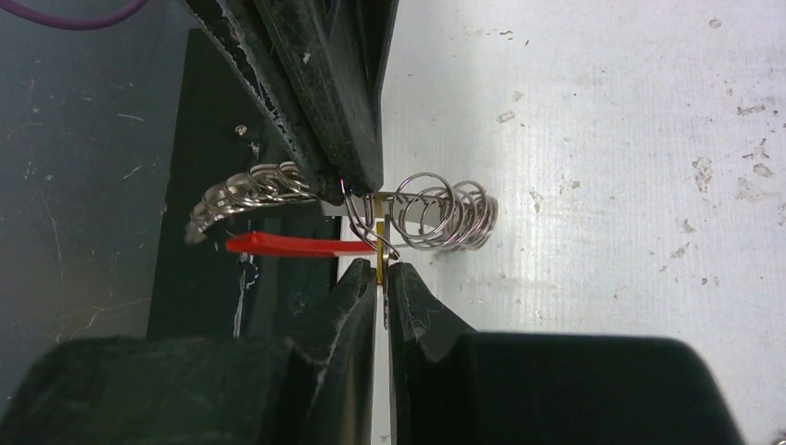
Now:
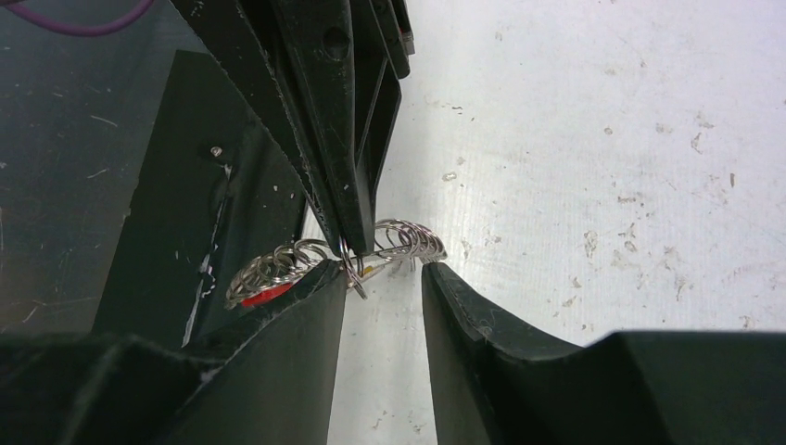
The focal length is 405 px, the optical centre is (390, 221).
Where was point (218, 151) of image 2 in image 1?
[243, 129]
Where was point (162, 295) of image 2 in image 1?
[207, 290]
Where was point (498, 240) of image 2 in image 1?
[576, 185]
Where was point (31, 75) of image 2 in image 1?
[61, 84]
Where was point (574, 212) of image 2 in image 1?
[675, 137]
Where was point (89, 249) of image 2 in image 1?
[134, 250]
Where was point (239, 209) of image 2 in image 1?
hidden
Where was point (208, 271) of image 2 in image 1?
[249, 260]
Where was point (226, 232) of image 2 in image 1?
[262, 215]
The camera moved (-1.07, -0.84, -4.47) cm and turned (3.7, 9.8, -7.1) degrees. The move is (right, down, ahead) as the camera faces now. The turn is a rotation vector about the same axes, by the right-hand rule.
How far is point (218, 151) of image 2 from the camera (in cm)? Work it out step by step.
Match in image 1: (243, 129)
Lens distortion: small
Corrected for the turn = (243, 129) rotated by (-3.7, -9.8, 7.1) degrees = (174, 127)
Shift in x = 174 - 218 = -44 px
Pixels from centre = 174 - 390 = -216 px
Depth = (focal length * move right - pixels from centre * move ahead) / shift = (405 * (-1.07) - (-216) * (-4.47)) / (-44) = (-433.35 - 965.52) / (-44) = -1398.87 / (-44) = 31.8 cm
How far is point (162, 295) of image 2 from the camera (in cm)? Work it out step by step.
Match in image 1: (207, 290)
Lens distortion: small
Corrected for the turn = (207, 290) rotated by (-3.7, -9.8, 7.1) degrees = (103, 295)
Shift in x = 103 - 162 = -59 px
Pixels from centre = 103 - 390 = -287 px
Depth = (focal length * move right - pixels from centre * move ahead) / shift = (405 * (-1.07) - (-287) * (-4.47)) / (-59) = (-433.35 - 1282.89) / (-59) = -1716.24 / (-59) = 29.1 cm
